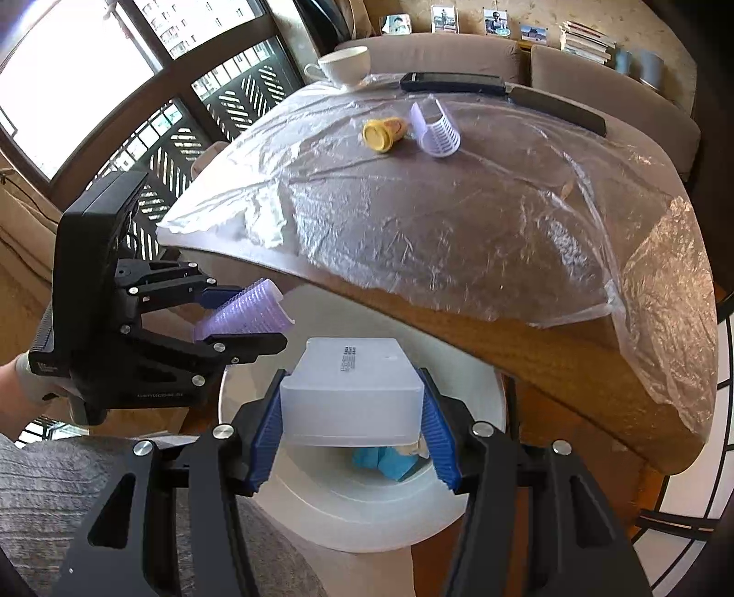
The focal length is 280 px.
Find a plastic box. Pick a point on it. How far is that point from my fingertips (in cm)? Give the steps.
Where the fingertips would meet: pixel (358, 388), depth ~ 12.9 cm
Plastic box: pixel (355, 392), depth ~ 10.3 cm
Ahead = object depth - fingertip depth = 10.3 - 12.9 = -2.6 cm
Right of the fingertips ~ -0.1 cm
Down from the fingertips ~ -0.5 cm
Total distance = sqrt(ahead**2 + right**2 + down**2) = sqrt((-2.6)**2 + (-0.1)**2 + (-0.5)**2) = 2.6 cm
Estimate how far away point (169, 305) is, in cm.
16.4
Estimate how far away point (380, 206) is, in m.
0.228
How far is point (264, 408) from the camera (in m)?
0.089
